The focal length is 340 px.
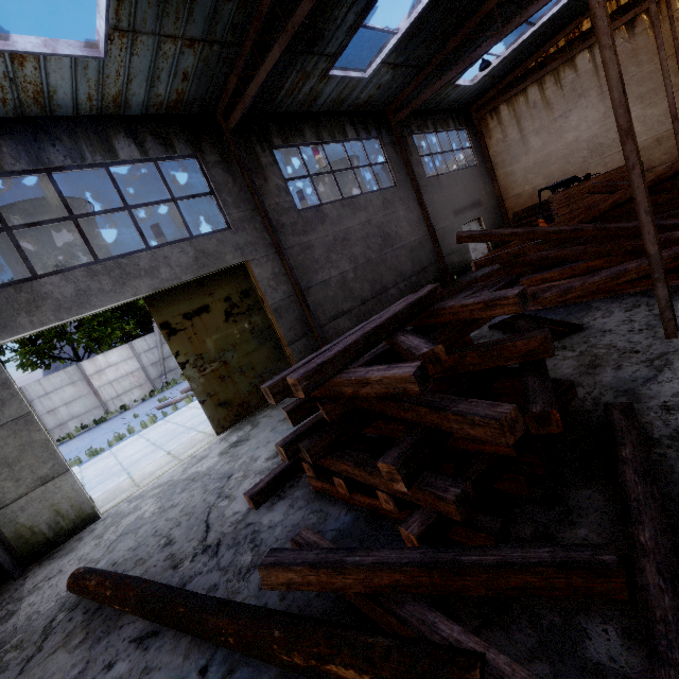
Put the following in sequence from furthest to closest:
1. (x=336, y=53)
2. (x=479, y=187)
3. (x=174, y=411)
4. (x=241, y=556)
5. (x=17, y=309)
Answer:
1. (x=479, y=187)
2. (x=174, y=411)
3. (x=336, y=53)
4. (x=17, y=309)
5. (x=241, y=556)

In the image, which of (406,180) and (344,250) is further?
(406,180)

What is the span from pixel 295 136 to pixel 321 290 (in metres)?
5.10

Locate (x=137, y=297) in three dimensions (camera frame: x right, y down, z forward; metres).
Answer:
(-4.72, -0.98, 7.93)

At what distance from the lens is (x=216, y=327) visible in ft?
29.6

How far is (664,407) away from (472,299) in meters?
2.26

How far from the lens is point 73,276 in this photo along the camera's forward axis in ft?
23.1

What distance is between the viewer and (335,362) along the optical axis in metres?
3.80

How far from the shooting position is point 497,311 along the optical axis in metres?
3.91

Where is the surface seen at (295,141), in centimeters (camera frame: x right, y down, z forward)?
(-144, -646, 1108)

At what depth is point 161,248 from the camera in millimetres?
8164

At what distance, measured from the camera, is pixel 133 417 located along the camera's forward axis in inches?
679

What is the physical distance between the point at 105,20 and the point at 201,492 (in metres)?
8.42

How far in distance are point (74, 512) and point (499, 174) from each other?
76.7 feet

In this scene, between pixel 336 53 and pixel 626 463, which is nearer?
pixel 626 463

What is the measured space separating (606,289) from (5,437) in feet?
38.9

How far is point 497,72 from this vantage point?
16.3 m

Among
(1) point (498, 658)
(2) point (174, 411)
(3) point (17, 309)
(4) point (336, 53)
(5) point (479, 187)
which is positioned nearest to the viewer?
(1) point (498, 658)

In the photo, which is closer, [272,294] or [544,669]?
[544,669]

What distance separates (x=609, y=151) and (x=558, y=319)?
1513 cm

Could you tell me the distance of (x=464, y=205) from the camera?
17547 millimetres

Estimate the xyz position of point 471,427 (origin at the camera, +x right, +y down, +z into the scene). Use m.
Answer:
(1.08, 0.71, 2.77)

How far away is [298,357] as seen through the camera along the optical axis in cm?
1026
